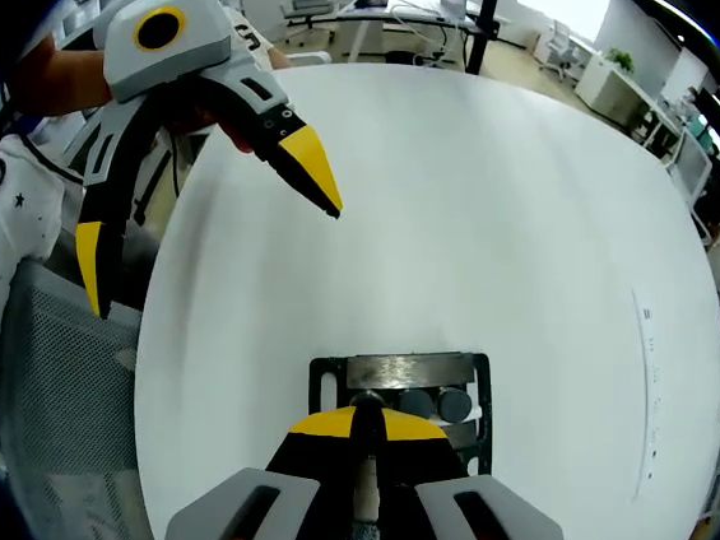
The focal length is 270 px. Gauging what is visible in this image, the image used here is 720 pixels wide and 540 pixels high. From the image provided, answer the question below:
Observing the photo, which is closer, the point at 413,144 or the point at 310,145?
the point at 310,145

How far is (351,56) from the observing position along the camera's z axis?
1.34m

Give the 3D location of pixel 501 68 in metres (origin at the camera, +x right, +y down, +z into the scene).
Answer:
(1.450, -2.101, 1.926)

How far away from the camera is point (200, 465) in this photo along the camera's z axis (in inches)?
6.11

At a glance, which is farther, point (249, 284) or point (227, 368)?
point (249, 284)

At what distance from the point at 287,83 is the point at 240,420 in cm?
49.2

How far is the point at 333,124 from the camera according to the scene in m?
0.32

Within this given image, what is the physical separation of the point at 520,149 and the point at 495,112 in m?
0.09

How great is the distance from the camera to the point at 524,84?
179.0cm

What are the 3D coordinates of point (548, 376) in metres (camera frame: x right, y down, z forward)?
(0.171, 0.094, 0.187)

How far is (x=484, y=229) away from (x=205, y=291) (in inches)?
10.83

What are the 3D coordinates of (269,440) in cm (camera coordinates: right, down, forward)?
(-7.0, 13.0, 17.1)

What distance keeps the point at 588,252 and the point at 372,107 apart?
1.127 feet

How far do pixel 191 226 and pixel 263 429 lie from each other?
219 millimetres

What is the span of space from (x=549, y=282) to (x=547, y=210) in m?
0.10

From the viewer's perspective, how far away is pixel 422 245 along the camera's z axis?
24.1 cm

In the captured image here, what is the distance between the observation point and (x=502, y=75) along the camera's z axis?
71.59 inches

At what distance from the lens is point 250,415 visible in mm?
178

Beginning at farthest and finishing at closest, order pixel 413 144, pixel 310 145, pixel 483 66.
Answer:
pixel 483 66 → pixel 413 144 → pixel 310 145

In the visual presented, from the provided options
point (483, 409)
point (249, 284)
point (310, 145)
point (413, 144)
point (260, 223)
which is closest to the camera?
point (310, 145)

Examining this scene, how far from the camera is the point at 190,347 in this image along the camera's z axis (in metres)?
0.20

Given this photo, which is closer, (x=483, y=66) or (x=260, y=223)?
(x=260, y=223)

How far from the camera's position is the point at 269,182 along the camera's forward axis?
27.4 centimetres
